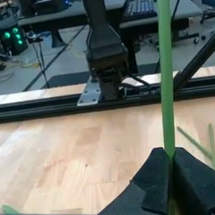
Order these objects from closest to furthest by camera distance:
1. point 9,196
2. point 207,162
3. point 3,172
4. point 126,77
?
point 207,162 → point 9,196 → point 3,172 → point 126,77

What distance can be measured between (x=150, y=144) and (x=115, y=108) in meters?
0.174

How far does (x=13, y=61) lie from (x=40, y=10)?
349.8 cm

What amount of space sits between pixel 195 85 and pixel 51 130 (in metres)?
0.349

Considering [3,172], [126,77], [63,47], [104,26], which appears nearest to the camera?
[3,172]

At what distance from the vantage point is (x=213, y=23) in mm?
3849

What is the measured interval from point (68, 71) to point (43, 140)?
309.6 cm

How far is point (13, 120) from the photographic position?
67.1 cm

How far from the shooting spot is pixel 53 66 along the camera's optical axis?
12.774 ft

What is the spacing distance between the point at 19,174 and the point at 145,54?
310.1 cm

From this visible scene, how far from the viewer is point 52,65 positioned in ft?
12.955

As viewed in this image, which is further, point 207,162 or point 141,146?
point 141,146

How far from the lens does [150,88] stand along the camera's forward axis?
62.0cm

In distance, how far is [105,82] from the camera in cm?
60.6

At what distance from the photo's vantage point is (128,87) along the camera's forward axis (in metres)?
0.627

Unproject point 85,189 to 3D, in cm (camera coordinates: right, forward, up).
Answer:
(-3.3, 40.7, -12.7)

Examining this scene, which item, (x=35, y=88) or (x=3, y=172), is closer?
(x=3, y=172)

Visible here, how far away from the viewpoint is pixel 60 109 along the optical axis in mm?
640

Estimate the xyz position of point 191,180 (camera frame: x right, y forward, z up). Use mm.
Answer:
(24, 71, -21)

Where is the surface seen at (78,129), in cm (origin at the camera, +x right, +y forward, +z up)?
(-6.2, 57.5, -4.6)

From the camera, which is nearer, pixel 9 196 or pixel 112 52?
pixel 9 196

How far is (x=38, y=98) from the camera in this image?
74.8cm

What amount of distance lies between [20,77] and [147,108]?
11.303 feet
